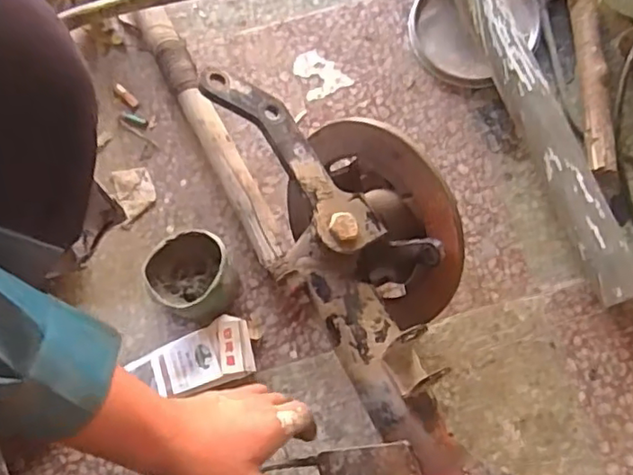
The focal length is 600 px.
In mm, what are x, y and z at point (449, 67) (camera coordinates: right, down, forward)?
(158, -195, 725)

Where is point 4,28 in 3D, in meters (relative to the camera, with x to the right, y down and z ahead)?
(-0.163, -0.107, 0.337)

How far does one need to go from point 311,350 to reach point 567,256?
0.979 ft

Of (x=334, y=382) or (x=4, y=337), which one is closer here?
(x=4, y=337)

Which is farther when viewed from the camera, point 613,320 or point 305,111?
point 305,111

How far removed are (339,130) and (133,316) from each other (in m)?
0.31

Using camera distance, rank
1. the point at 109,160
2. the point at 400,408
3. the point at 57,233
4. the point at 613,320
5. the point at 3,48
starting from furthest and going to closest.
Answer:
the point at 109,160 → the point at 613,320 → the point at 400,408 → the point at 57,233 → the point at 3,48

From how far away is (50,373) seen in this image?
32.6cm

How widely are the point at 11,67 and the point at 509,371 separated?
0.51 metres

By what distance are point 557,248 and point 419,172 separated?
0.776ft

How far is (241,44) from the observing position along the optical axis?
29.90 inches

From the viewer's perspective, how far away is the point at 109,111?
745mm

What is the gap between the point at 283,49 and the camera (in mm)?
750

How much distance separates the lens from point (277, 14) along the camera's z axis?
0.77 m

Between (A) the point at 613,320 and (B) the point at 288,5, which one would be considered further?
(B) the point at 288,5

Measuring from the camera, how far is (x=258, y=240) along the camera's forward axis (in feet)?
2.07

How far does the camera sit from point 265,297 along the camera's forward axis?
2.146ft

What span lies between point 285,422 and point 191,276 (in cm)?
25.5

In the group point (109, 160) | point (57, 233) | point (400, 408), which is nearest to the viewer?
point (57, 233)

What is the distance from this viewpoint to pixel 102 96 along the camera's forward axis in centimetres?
75.3

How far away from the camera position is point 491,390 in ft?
1.97

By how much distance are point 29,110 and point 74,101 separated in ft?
0.08

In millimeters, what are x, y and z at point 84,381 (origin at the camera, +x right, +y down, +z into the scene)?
(-132, 84, 340)
